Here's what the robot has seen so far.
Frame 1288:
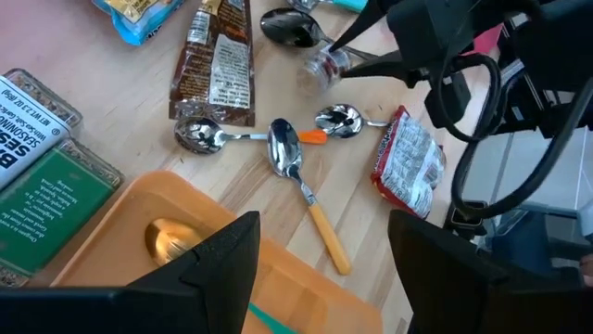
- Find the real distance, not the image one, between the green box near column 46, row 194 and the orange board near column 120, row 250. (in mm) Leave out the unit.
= 73
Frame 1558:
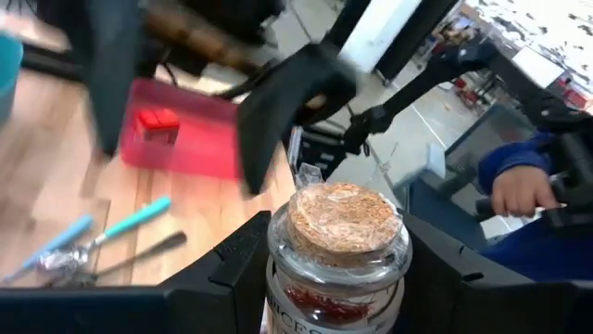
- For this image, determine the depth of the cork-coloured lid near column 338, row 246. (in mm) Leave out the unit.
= 72
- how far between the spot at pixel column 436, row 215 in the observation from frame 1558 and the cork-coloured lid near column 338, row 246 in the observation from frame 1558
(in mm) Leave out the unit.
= 1717
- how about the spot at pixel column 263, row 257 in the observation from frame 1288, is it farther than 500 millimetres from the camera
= No
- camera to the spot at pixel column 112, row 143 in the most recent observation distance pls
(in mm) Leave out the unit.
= 99
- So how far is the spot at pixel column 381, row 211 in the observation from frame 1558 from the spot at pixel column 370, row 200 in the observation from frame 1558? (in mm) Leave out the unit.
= 5
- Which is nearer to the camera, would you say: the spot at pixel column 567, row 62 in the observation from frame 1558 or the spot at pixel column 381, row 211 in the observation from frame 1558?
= spot at pixel column 381, row 211 in the observation from frame 1558
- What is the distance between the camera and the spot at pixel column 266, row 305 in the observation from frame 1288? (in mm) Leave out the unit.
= 290
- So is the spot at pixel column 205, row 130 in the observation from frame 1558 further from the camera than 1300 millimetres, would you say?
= No
